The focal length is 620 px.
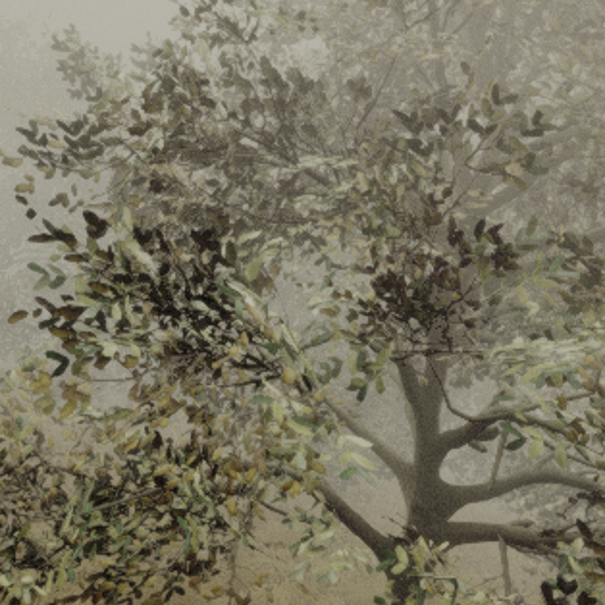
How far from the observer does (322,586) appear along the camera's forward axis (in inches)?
511

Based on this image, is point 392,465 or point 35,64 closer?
point 392,465

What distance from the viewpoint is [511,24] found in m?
8.11

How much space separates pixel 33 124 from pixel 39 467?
3.30 metres

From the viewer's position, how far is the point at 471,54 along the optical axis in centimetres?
909

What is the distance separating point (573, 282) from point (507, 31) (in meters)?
4.64

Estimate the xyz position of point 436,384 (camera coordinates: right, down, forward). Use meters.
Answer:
(1.56, 0.88, 7.54)

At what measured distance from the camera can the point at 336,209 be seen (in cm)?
634

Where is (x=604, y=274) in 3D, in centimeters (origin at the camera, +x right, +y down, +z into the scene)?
(251, -28, 525)

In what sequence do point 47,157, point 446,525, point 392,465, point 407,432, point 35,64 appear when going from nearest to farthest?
point 47,157 → point 446,525 → point 392,465 → point 407,432 → point 35,64

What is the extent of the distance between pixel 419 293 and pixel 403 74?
5.82 m

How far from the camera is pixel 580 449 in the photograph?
4345 mm

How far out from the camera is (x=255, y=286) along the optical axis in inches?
234

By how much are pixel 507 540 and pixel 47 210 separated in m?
22.8

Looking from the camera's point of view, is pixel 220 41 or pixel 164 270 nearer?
pixel 164 270

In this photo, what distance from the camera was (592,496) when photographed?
5.62 meters

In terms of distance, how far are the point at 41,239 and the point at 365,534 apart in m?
5.09

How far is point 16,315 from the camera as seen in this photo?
12.1 ft

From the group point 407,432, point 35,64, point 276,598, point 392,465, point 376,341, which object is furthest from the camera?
point 35,64

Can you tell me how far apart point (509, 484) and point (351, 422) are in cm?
200

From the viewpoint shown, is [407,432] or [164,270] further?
[407,432]

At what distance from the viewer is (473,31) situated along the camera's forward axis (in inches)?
332

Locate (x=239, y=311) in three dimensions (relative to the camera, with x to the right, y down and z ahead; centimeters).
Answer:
(-30, 2, 293)
